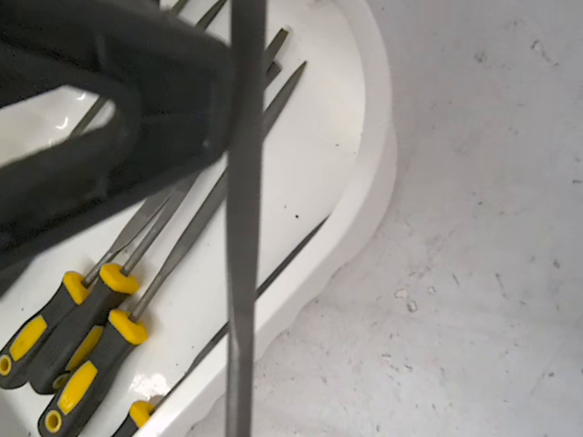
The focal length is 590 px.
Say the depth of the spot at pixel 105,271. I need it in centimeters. 23.5
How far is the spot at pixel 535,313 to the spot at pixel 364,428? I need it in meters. 0.066
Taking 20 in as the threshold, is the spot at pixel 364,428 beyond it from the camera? No.
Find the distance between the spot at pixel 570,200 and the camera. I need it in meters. 0.192
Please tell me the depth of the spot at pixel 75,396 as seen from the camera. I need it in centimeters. 23.4
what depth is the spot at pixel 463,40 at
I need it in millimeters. 213
